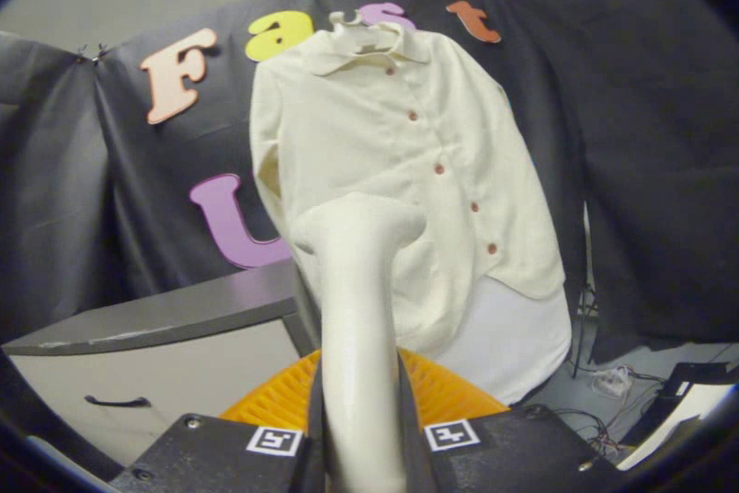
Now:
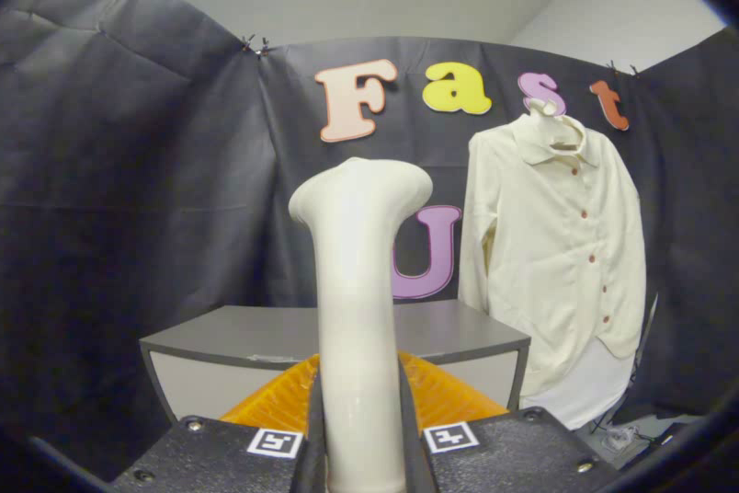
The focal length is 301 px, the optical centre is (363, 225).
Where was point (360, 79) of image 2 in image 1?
[181, 54]
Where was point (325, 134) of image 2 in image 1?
[151, 117]
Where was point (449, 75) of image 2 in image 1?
[273, 25]
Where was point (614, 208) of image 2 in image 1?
[462, 104]
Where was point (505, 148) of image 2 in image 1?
[288, 67]
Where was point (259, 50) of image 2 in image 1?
[96, 56]
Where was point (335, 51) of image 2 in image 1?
[162, 35]
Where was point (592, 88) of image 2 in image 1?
[449, 8]
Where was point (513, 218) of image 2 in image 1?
[301, 140]
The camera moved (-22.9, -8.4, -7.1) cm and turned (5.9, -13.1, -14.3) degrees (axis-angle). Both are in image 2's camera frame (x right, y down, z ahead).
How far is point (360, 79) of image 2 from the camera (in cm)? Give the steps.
In image 1: (181, 54)
Lens distortion: too large to triangulate
Depth by eye ≈ 90.9 cm
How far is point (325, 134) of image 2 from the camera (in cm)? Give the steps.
In image 1: (151, 117)
Lens distortion: too large to triangulate
Depth by eye ≈ 88.2 cm
